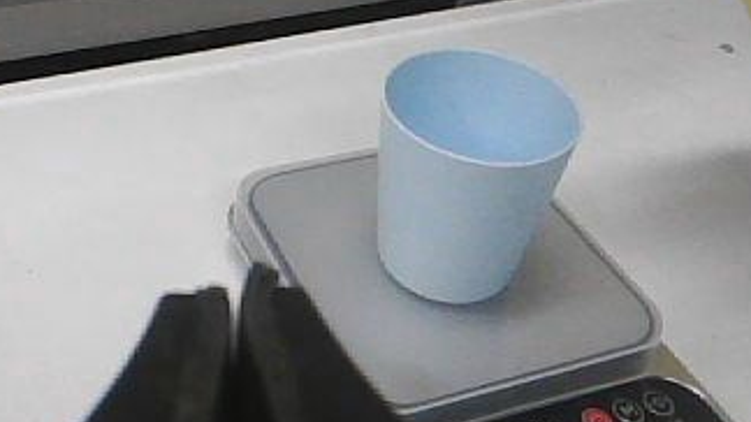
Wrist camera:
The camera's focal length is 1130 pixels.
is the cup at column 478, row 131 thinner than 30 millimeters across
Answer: no
